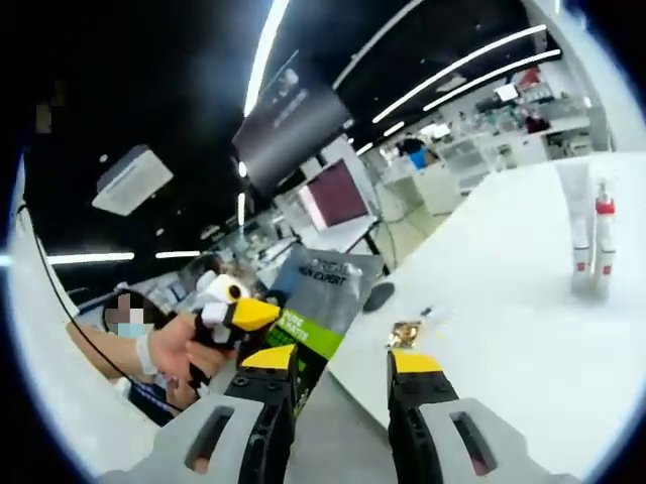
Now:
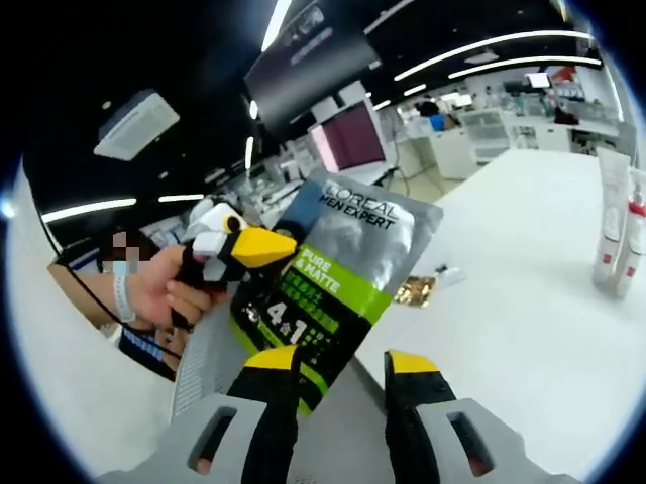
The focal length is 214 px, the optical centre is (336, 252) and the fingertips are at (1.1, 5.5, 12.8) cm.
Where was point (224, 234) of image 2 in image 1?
[226, 304]
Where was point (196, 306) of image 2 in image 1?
[213, 361]
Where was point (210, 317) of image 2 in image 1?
[223, 370]
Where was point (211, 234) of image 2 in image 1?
[216, 304]
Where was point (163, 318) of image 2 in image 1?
[182, 372]
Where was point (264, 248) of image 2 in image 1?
[257, 315]
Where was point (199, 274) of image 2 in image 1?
[210, 337]
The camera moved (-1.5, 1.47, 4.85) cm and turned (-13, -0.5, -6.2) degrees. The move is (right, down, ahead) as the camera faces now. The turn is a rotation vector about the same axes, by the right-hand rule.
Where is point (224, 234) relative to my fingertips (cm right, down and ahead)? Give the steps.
Same point in image 1: (226, 304)
Lens distortion: too large to triangulate
Estimated depth ~ 16.4 cm
Right of the camera ~ -9.6 cm
Down from the camera ~ -1.6 cm
Offset = (right, down, depth) - fingertips = (-9.6, -1.6, 16.4) - (1.1, 5.5, 12.8) = (-10.7, -7.1, 3.6) cm
Would closing now pinch that exact spot? no
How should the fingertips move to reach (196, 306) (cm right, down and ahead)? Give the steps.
Same point in image 1: (213, 361)
Lens distortion: too large to triangulate
Estimated depth ~ 18.6 cm
Right of the camera ~ -14.9 cm
Down from the camera ~ 5.7 cm
Offset = (right, down, depth) - fingertips = (-14.9, 5.7, 18.6) - (1.1, 5.5, 12.8) = (-16.0, 0.2, 5.8) cm
Would closing now pinch that exact spot? no
